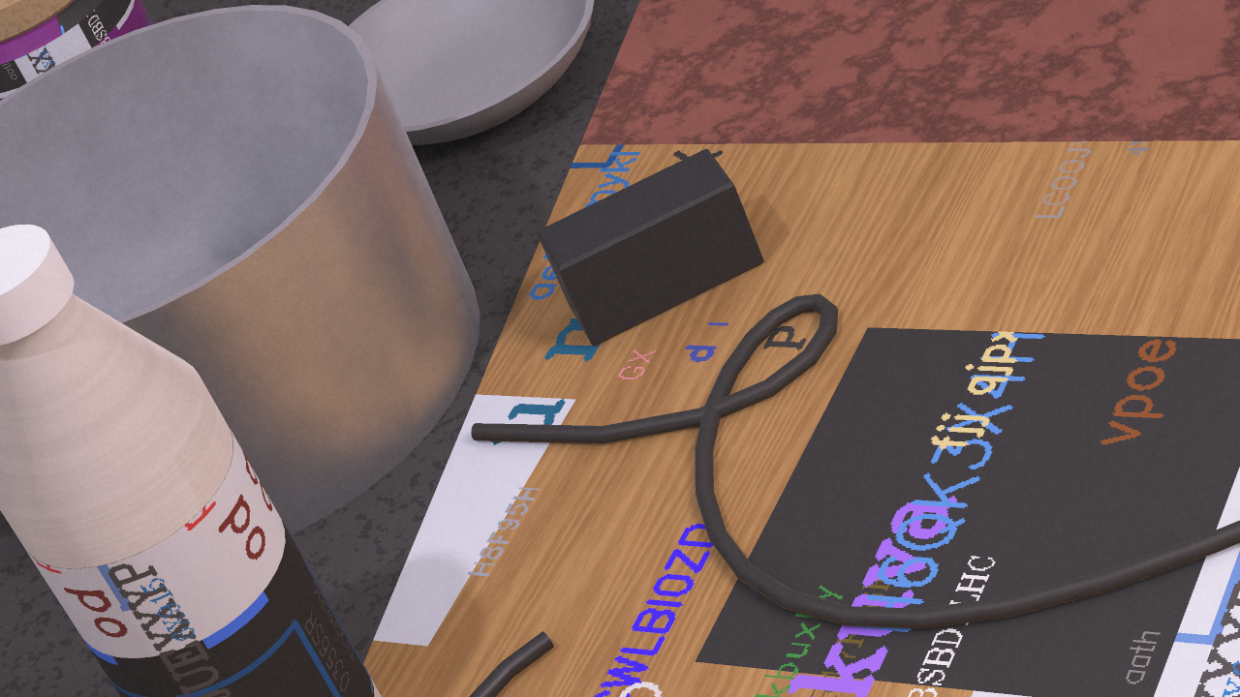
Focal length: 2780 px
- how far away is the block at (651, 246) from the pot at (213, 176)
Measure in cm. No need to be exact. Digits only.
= 18
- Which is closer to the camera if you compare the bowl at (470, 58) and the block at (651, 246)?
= block
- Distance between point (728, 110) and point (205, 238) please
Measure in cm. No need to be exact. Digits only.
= 143
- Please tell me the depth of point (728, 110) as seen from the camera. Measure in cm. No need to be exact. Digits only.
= 237
